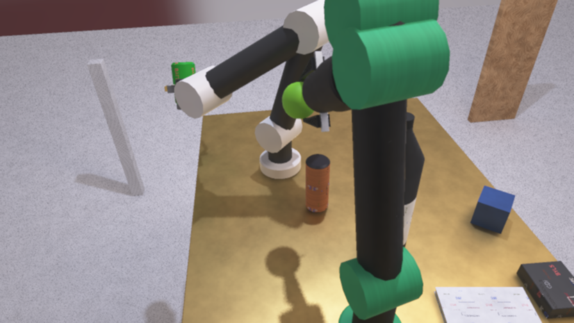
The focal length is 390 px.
I want to know how far the box near <549, 287> is from the camera.
A. 247 mm
B. 691 mm
C. 413 mm
Answer:
B
For pixel <492, 47> and the can near <317, 182>, which is farther from the camera?
A. pixel <492, 47>
B. the can near <317, 182>
Answer:
A
distance from pixel <419, 207> to the can near <317, 182>?
A. 258 mm
B. 434 mm
Answer:
A
Which is the closer of the two, pixel <284, 75> or pixel <11, 190>?
A. pixel <11, 190>
B. pixel <284, 75>
Answer:
B
How far away from the viewer does pixel <419, 207> sit?
A. 279 mm
B. 906 mm
C. 503 mm
Answer:
B
nearer the camera? the block near <492, 209> or pixel <517, 309>
A. the block near <492, 209>
B. pixel <517, 309>
Answer:
B
